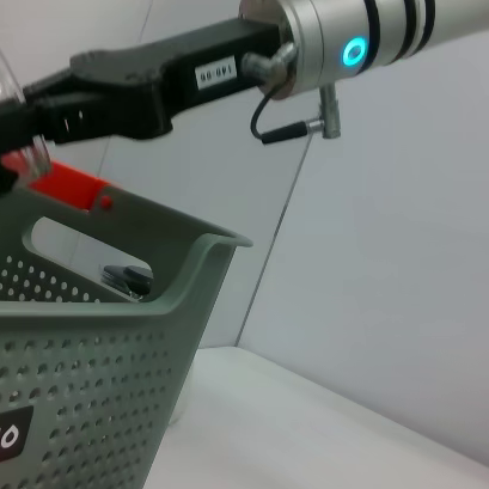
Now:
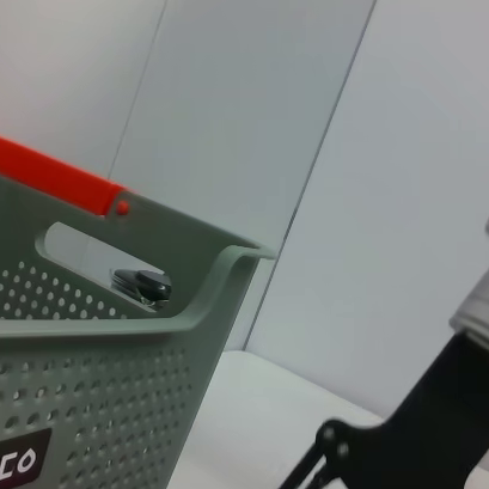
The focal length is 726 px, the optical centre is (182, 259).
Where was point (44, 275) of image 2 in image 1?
[31, 269]
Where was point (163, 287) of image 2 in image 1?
[149, 281]
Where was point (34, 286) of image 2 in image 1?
[21, 279]
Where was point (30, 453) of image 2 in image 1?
[13, 430]
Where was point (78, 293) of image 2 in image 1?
[64, 285]
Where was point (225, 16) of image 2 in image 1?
[208, 16]
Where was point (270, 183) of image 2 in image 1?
[257, 180]
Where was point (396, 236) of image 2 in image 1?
[381, 230]
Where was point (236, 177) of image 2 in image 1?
[222, 174]
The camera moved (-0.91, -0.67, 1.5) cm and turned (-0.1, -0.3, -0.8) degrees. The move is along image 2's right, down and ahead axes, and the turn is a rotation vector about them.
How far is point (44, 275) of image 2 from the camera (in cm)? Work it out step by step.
Match in image 1: (31, 269)
Lens distortion: small
Corrected for the turn = (31, 269) rotated by (0.1, 0.3, 0.8) degrees = (35, 266)
Shift in x = 35 - 44 = -9 px, too small to triangulate
Depth: about 47.9 cm
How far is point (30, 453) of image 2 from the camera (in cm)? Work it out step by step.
Match in image 1: (13, 430)
Lens distortion: small
Corrected for the turn = (13, 430) rotated by (0.1, 0.3, 0.8) degrees = (15, 426)
Shift in y = 426 - 453 = -27 px
Pixels from centre = 426 - 259 = 167 px
Depth = (focal length * move down - pixels from centre * move ahead) / shift = (726 * (-0.67) - 167 * 1.5) / (-27) = (-486.42 - 250.5) / (-27) = -736.92 / (-27) = 27.3 cm
